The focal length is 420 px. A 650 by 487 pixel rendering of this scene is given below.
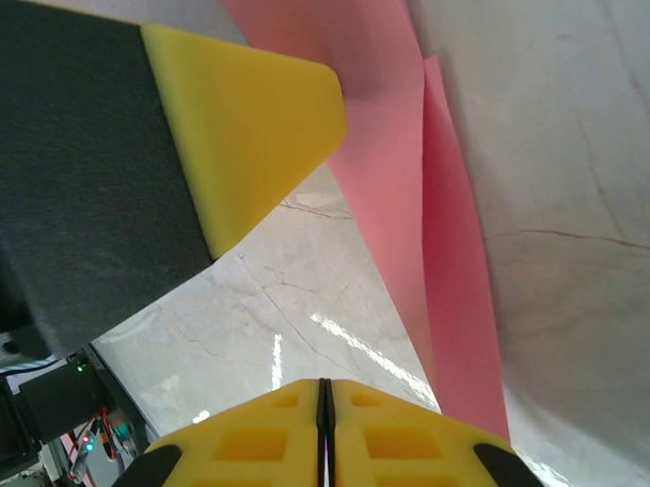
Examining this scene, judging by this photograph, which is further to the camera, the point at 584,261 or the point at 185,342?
the point at 185,342

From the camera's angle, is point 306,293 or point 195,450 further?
point 306,293

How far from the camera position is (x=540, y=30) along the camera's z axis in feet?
0.23

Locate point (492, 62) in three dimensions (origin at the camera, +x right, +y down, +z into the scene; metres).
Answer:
(0.030, -0.033, 0.076)

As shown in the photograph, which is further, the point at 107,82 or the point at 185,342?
the point at 185,342

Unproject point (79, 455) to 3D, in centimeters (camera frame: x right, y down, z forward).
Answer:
(-24.5, 21.2, 41.0)

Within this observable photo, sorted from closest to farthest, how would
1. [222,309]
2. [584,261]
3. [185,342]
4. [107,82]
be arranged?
[107,82], [584,261], [222,309], [185,342]

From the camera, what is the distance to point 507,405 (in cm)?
9.6

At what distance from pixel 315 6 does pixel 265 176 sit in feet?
0.18

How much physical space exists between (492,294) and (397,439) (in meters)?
0.04

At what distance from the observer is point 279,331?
0.16 m

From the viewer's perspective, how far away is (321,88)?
0.08 metres

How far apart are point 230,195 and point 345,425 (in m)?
0.04

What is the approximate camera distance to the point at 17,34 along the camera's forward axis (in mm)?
47

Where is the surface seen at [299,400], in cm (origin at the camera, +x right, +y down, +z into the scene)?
(-0.5, 3.0, 7.9)

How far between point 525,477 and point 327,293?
0.263ft

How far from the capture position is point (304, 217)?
12.6 centimetres

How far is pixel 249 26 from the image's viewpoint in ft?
0.39

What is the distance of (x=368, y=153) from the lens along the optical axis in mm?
102

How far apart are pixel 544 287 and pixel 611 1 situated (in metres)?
0.05

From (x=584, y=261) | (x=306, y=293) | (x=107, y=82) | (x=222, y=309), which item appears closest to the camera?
(x=107, y=82)

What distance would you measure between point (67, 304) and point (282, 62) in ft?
0.17

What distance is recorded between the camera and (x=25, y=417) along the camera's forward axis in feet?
1.20
